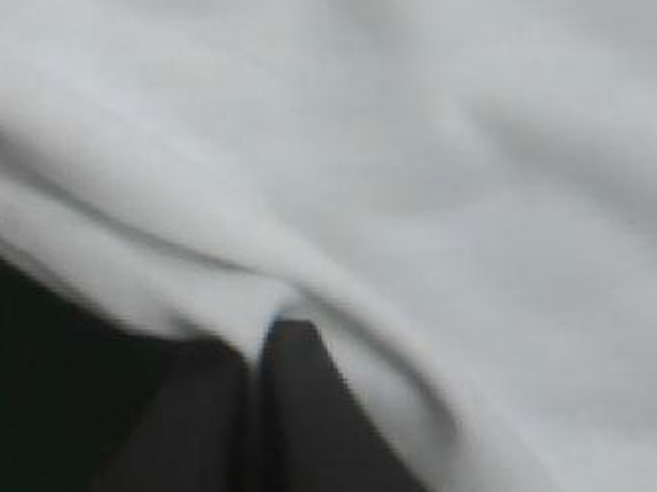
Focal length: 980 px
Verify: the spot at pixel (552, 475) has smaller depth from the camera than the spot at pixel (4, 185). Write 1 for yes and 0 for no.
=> 0
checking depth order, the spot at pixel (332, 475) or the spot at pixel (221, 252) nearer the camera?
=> the spot at pixel (332, 475)
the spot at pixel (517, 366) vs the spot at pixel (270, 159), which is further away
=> the spot at pixel (517, 366)
